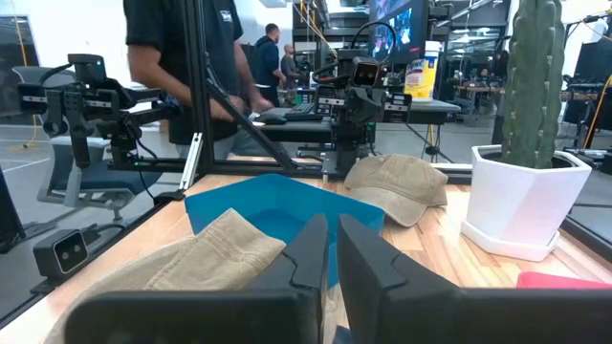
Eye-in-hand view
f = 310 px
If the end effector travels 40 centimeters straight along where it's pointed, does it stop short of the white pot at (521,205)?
No
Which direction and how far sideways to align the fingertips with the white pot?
Right 28.6 centimeters
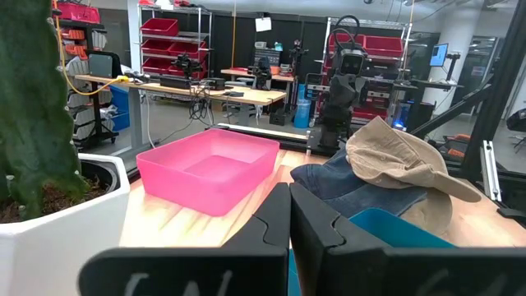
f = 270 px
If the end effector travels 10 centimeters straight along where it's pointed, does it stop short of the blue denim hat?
Yes
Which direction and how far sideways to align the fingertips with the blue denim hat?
Right 12.5 centimeters
